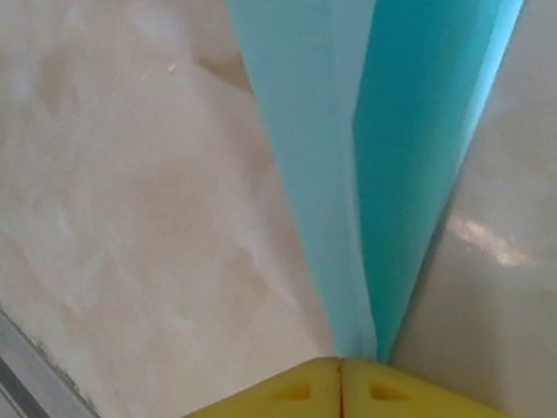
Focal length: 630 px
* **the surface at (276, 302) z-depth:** 4.2 inches
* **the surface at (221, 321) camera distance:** 4.6 inches
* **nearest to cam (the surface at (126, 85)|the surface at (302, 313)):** the surface at (302, 313)
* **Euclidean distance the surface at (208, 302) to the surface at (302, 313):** 0.9 inches
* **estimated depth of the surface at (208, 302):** 4.6 inches
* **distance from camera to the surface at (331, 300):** 3.8 inches
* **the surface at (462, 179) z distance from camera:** 3.2 inches
